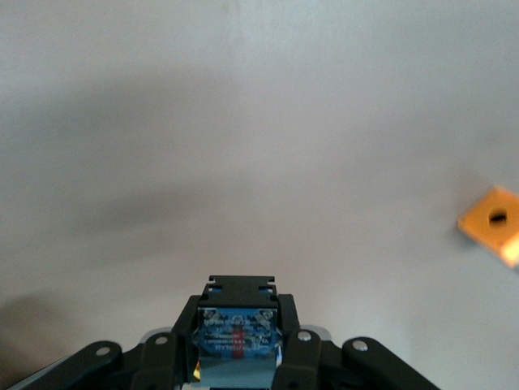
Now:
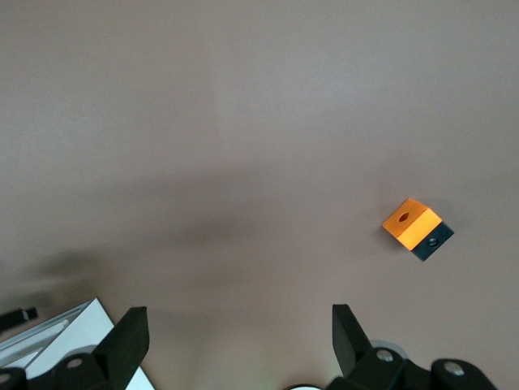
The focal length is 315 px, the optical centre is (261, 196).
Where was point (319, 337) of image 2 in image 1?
hidden
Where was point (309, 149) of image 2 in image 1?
[380, 127]
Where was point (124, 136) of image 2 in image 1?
[76, 121]
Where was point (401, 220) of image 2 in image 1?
[493, 221]
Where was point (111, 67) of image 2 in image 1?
out of view
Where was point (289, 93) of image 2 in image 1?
[359, 37]
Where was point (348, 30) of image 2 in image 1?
out of view
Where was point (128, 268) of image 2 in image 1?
[112, 316]
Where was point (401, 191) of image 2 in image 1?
[490, 177]
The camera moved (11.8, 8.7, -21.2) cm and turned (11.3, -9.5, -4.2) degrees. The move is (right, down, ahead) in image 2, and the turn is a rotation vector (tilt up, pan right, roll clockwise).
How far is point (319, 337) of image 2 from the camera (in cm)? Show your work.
In image 1: hidden, so can't triangulate
Depth by eye ≈ 64.6 cm
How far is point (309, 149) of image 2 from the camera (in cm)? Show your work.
In image 1: (380, 127)
Lens distortion: small
With the camera's turn undone = (380, 127) rotated by (-11.3, 9.5, 4.2) degrees = (444, 199)
Parallax in x = 444 - 309 = 135 px
Pixels from centre = 444 - 261 = 183 px
Depth = (focal length * move right - pixels from centre * move ahead) / parallax = (315 * 11.8 - 183 * (-21.2)) / 135 = (3717 - (-3879.6)) / 135 = 7596.6 / 135 = 56.3 cm
